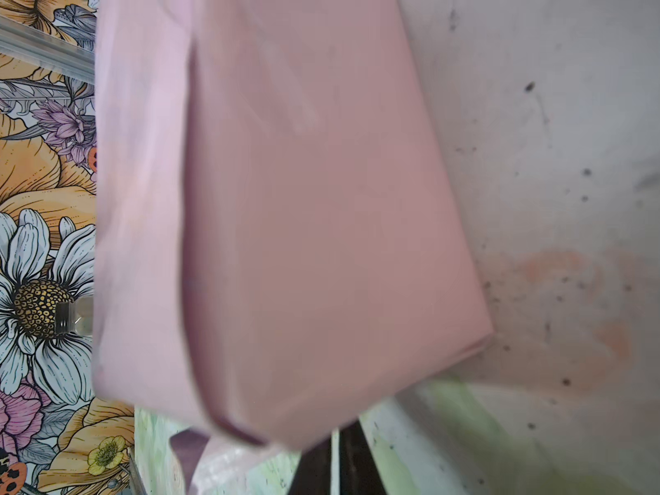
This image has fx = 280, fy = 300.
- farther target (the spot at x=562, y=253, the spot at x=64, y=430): the spot at x=64, y=430
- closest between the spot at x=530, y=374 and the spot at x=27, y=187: the spot at x=530, y=374
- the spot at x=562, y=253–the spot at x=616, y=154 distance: 2.2 cm
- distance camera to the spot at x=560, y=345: 6.6 cm
